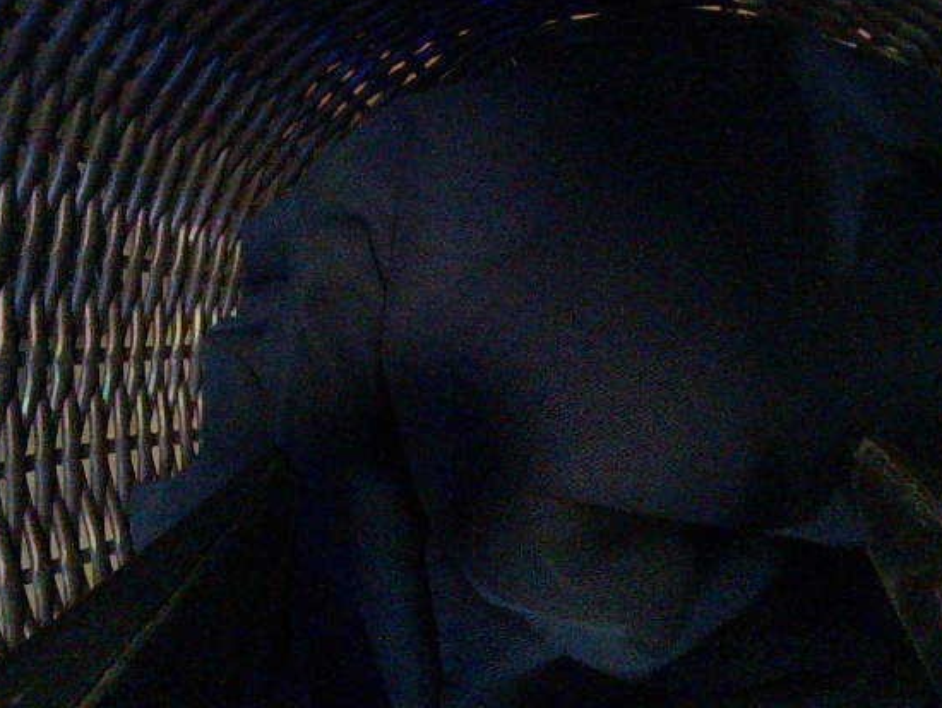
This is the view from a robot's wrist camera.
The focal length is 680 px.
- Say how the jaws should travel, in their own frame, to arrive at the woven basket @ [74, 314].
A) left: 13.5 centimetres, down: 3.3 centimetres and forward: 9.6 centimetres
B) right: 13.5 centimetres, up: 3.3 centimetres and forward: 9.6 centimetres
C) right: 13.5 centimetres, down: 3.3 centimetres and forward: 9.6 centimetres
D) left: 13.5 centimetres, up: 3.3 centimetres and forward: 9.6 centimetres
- A
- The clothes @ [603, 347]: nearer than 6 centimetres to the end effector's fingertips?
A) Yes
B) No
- A
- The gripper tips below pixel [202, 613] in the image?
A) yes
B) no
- B
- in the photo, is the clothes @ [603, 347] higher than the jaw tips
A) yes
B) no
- A
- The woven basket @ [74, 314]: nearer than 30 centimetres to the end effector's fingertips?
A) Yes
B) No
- A
